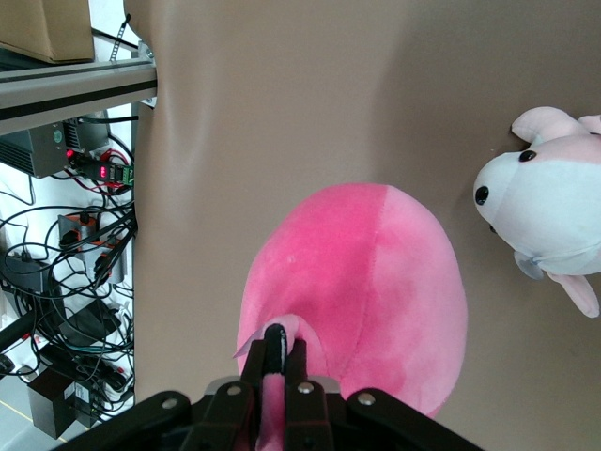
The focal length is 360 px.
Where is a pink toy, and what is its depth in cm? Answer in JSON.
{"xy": [355, 272], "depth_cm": 16.1}
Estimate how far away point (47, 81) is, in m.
0.343
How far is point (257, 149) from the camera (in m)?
0.484
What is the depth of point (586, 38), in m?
0.321
